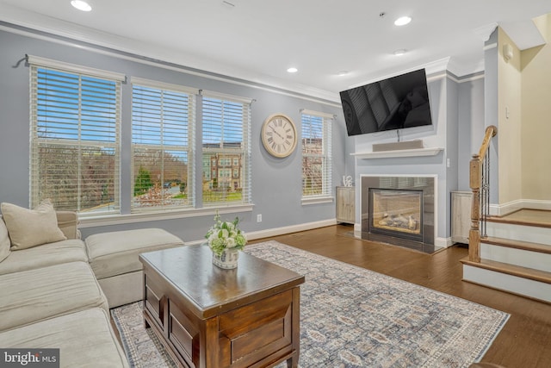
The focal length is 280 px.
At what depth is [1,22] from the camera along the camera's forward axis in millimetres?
2783

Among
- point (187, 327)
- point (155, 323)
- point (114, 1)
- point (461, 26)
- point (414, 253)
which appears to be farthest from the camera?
point (414, 253)

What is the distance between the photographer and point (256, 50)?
12.3 feet

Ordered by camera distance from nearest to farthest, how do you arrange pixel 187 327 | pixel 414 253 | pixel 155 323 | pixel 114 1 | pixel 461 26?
pixel 187 327 → pixel 155 323 → pixel 114 1 → pixel 461 26 → pixel 414 253

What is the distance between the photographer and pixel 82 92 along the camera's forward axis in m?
3.21

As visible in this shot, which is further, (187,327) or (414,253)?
(414,253)

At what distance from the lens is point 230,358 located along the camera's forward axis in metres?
1.32

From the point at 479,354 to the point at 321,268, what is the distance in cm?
171

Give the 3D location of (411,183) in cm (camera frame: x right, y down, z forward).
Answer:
(217, -1, 453)

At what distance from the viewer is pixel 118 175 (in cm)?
348

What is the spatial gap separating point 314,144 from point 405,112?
1784 millimetres

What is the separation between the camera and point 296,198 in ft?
17.2

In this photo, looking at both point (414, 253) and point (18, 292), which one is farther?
point (414, 253)

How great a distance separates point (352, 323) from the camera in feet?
6.84

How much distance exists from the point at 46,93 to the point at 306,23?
2880 millimetres

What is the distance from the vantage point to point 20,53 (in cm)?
287

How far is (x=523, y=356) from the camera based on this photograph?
1.72 metres

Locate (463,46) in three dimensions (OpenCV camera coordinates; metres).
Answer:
(2.44, -1.79, 3.67)

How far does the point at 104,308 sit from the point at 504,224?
3680mm

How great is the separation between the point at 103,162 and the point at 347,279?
3095 mm

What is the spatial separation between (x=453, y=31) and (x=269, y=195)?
3314mm

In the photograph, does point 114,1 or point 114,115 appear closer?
point 114,1

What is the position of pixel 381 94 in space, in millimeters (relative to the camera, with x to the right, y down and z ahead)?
(1706, -1437, 4539)
